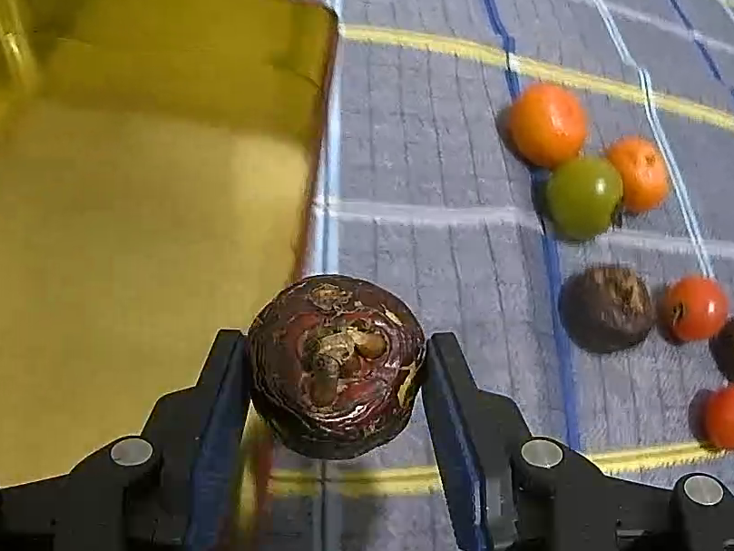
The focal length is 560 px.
Query: A puck slides from the green tomato @ (585,190) horizontally toward the left border of the image. Will it go over the image's central vertical line?
Result: yes
Query: If someone blew on the green tomato @ (585,190) from the side facing the middle of the photo, which way would it drift in the image, left or right?
Result: right
Query: With a dark bar growing down from the image's top, would the dark brown fruit @ (338,349) stay uncovered longer than the green tomato @ (585,190)?
Result: yes
